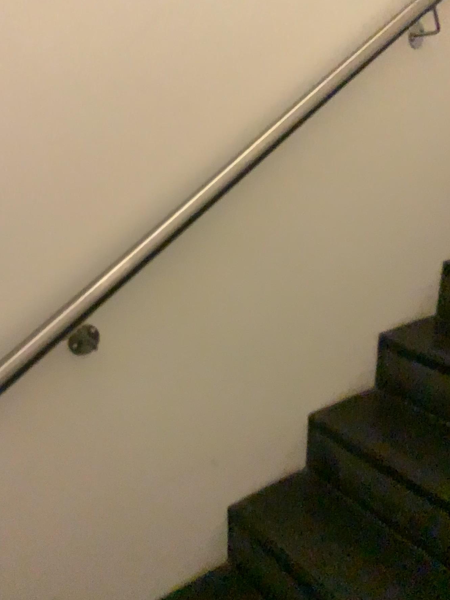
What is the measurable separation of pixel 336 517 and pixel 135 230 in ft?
2.82

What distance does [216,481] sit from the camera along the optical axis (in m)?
1.36

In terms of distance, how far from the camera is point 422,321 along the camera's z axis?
1.69 metres

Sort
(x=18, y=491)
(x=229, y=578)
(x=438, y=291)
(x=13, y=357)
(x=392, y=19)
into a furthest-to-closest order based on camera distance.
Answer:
(x=438, y=291)
(x=229, y=578)
(x=392, y=19)
(x=18, y=491)
(x=13, y=357)

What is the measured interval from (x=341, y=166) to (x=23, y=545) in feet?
3.51

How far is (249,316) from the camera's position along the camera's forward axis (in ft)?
4.14

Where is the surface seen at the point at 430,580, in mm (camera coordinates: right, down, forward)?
(433, 592, 1181)

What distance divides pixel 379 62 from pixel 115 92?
0.72 m

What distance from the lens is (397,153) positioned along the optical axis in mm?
1441

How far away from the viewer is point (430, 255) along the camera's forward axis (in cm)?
165

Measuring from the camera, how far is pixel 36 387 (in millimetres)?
990

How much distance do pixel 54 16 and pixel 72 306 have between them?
17.9 inches

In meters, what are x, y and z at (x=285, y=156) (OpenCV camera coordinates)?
(0.13, -0.31, 1.19)

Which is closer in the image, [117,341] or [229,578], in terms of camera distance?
[117,341]

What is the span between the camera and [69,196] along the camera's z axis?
0.92m

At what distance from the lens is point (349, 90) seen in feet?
4.17

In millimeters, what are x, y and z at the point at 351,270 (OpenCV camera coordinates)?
(336, -78, 1461)

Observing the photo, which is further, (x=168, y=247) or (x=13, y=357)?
(x=168, y=247)

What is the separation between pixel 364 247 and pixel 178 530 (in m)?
0.85

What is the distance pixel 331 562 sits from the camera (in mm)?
1226

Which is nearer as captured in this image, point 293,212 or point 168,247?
point 168,247

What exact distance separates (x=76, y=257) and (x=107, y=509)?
55cm

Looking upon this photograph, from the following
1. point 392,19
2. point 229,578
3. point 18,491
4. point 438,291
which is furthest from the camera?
point 438,291
